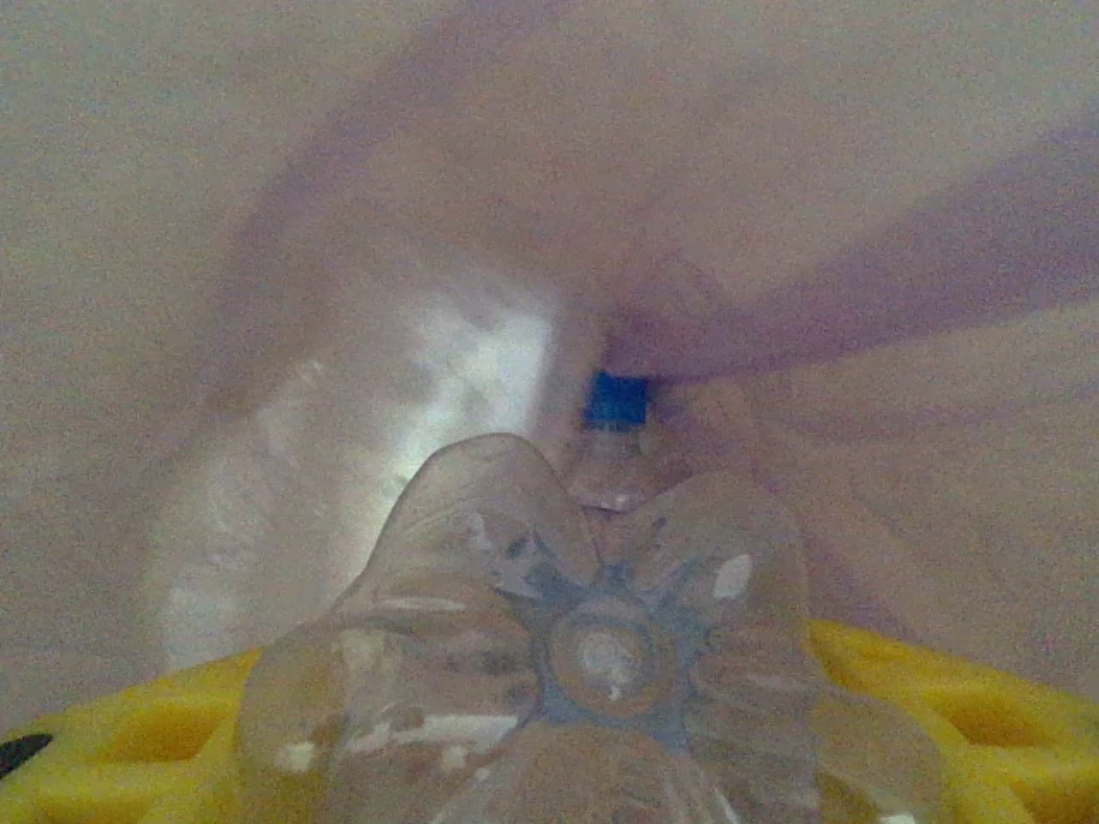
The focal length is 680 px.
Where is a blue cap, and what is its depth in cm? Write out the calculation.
Location: (615, 399)
Endpoints: (588, 398), (646, 398)
Apparent size = 646 - 588 = 58 px
Actual size ≈ 2.0 cm
Depth = focal length * actual size / apparent size = 680 * 2.0 / 58 = 23.4 cm
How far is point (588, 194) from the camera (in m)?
0.131
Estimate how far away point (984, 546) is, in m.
0.123
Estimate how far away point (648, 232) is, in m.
0.135
